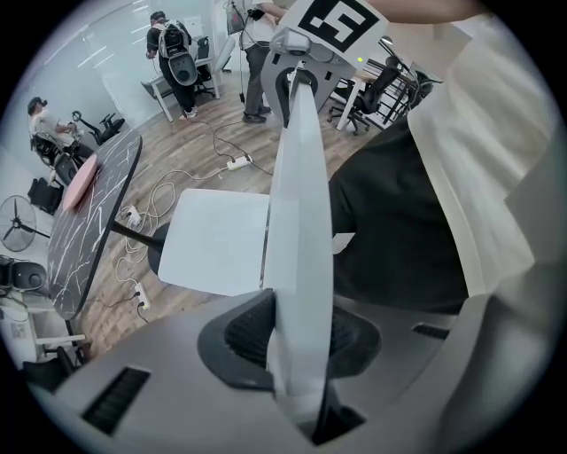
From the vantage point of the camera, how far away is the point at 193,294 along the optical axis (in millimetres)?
732

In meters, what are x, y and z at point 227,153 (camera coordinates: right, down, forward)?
(-0.565, -0.706, 1.160)

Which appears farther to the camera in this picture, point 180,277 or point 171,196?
point 171,196

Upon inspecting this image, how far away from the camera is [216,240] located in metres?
0.44

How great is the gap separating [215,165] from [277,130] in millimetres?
796

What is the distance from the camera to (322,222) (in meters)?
0.07

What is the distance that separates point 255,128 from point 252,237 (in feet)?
4.85

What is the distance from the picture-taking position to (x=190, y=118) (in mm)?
1420

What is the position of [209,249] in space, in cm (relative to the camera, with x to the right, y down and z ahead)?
(-26.0, 8.2, 42.3)

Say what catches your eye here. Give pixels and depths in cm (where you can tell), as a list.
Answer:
- backrest [301, 222]
- seat [213, 245]: 43.1 cm

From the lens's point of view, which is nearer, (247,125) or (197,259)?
(197,259)

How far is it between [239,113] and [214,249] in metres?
1.93

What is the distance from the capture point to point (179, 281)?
0.37 m

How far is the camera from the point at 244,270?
41.7 cm

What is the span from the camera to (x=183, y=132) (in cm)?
129.1

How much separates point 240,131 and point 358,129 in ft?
5.37

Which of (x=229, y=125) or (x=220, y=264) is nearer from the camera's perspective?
(x=220, y=264)

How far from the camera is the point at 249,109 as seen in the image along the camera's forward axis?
4.178 ft
